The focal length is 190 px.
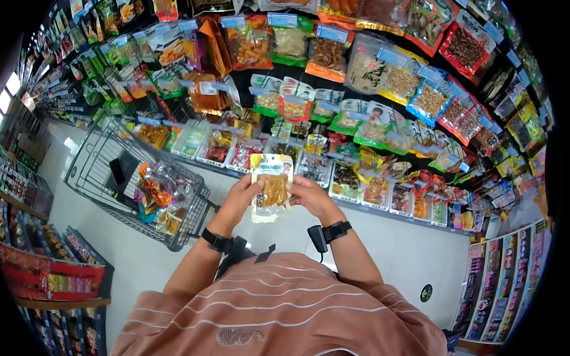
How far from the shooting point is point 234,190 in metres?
0.431

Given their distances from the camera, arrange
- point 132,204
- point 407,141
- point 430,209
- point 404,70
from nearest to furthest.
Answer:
1. point 404,70
2. point 407,141
3. point 132,204
4. point 430,209

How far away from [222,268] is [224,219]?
0.119m

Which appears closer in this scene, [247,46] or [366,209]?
[247,46]

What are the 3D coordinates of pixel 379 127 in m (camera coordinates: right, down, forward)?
(0.466, -0.242, 0.819)

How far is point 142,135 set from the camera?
1.287 meters

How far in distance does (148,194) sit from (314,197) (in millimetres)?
944

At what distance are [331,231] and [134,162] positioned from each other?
113.5 centimetres

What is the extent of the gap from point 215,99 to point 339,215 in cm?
83.6

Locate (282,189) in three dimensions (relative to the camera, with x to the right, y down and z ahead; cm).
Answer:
(-0.7, 3.0, 47.5)

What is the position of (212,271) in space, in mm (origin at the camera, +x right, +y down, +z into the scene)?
(-156, 208, 356)

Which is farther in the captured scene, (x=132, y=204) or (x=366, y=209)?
(x=366, y=209)

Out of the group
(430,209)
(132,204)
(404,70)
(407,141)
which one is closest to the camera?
(404,70)

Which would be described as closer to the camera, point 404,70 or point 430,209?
point 404,70

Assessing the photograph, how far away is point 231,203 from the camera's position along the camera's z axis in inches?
15.96

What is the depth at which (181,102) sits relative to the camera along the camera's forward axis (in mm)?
1086

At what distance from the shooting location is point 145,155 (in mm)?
992

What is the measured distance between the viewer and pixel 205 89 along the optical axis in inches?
32.12

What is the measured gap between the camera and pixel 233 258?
401 millimetres

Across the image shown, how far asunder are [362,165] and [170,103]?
1340mm

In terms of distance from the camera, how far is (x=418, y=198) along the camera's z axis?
1.322m

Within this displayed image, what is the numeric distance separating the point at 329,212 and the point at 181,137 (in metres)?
1.342

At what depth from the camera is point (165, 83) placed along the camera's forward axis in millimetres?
831
